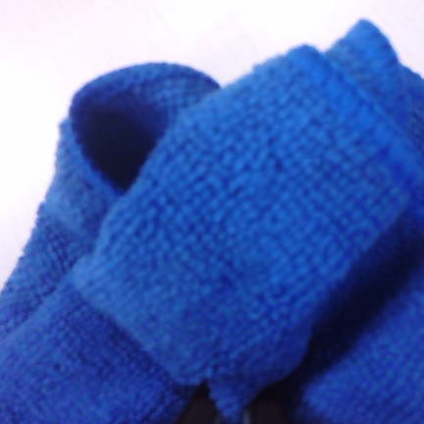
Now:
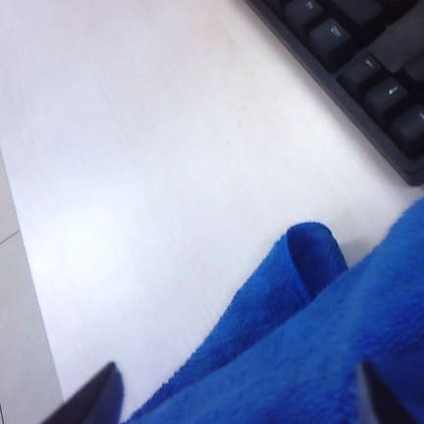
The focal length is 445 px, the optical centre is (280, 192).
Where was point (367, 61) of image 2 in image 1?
out of view
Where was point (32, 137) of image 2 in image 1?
out of view
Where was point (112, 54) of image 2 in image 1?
out of view
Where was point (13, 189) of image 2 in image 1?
out of view
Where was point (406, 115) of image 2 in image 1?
out of view
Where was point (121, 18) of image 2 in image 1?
out of view
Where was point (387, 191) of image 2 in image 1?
out of view
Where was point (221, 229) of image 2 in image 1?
out of view
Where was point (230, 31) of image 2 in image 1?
out of view
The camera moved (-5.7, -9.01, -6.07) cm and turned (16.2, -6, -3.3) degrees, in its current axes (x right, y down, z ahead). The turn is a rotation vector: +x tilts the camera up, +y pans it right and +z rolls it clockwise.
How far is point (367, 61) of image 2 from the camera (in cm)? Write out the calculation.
Same point in image 1: out of view, so can't triangulate
Depth by eye: about 20.9 cm
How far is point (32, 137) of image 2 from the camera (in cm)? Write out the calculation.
Same point in image 1: out of view, so can't triangulate
Depth by eye: about 30.2 cm
